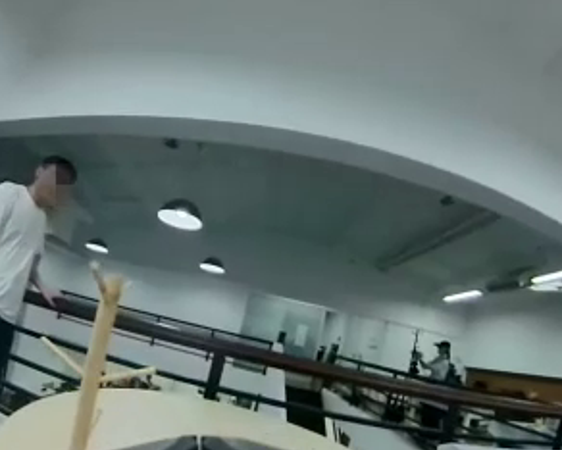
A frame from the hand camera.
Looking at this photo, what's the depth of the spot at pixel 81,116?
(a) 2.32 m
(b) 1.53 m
b
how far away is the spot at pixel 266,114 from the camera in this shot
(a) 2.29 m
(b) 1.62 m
b
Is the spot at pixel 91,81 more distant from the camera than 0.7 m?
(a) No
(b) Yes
b
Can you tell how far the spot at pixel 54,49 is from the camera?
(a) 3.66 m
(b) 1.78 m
b
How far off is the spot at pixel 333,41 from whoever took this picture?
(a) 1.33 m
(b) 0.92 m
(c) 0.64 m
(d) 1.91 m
d
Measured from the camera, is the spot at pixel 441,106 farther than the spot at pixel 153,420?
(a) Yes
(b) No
a
